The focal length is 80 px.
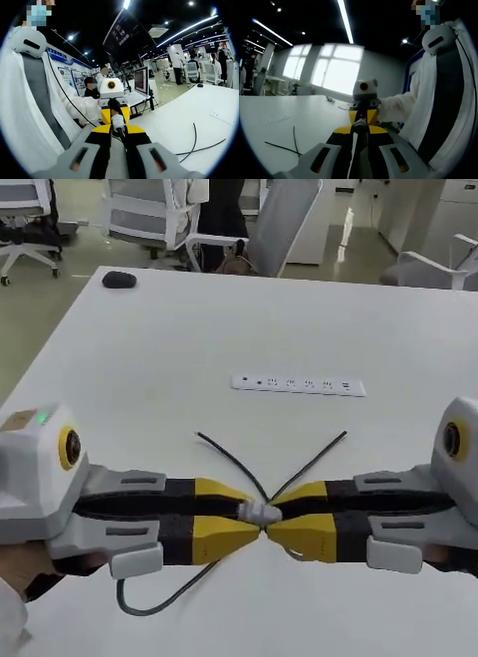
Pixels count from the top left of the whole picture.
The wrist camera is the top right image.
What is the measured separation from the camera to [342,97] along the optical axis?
246.0 cm

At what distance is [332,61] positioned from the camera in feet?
8.19

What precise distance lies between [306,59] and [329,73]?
4.291 feet

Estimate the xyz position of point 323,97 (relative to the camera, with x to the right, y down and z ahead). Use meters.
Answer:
(-0.888, 0.180, 1.794)

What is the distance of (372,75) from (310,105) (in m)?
1.92

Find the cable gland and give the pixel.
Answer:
(359,126)

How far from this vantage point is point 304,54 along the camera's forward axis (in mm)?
2523

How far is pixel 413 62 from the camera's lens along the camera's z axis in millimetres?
1872

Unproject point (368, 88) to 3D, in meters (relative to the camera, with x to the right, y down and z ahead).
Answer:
(0.027, -0.005, 0.242)

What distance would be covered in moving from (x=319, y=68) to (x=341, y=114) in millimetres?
2224

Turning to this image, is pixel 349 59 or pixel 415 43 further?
pixel 349 59

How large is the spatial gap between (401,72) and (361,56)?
1445 mm

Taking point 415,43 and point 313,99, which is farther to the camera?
point 415,43

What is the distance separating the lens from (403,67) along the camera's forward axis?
2333 millimetres

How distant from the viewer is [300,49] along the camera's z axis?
254.2 cm

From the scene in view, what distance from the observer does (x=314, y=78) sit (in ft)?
8.26

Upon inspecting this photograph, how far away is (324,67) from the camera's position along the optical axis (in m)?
2.51

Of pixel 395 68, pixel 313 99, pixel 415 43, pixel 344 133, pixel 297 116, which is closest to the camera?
pixel 344 133
